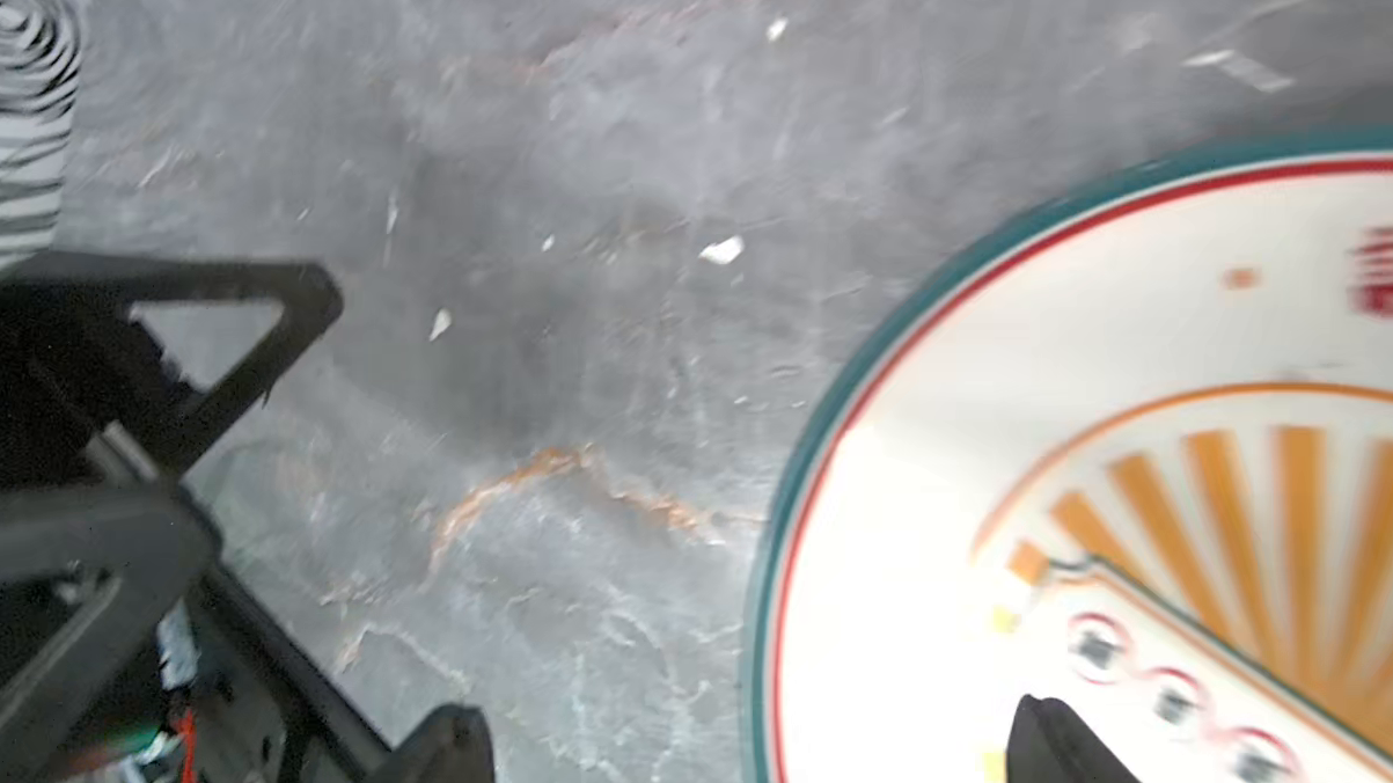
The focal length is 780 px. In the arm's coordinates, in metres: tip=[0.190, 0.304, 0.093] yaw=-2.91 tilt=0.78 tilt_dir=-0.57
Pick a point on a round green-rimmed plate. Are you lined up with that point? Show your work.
Round green-rimmed plate: at (1369, 460)
Going straight down, the gripper lands at: (960, 573)
Error right in the picture ~ 0.068 m
Error up in the picture ~ 0.027 m
Picture right, in the arm's axes = (cos(yaw), sin(yaw)) = (cos(-2.91), sin(-2.91)) = (-0.973, -0.230)
Picture up, in the arm's axes = (-sin(yaw), cos(yaw)) = (0.230, -0.973)
Move = error right * picture right + error up * picture up = 0.068 * (-0.973, -0.230) + 0.027 * (0.230, -0.973) = (-0.060, -0.042) m
New position = tip + move = (0.190, 0.304) + (-0.060, -0.042) = (0.130, 0.262) m
Distance to move = sqrt((-0.060)**2 + (-0.042)**2) = 0.073 m
Lined up (within 0.02 m)? 0.073 >= 0.02, so no
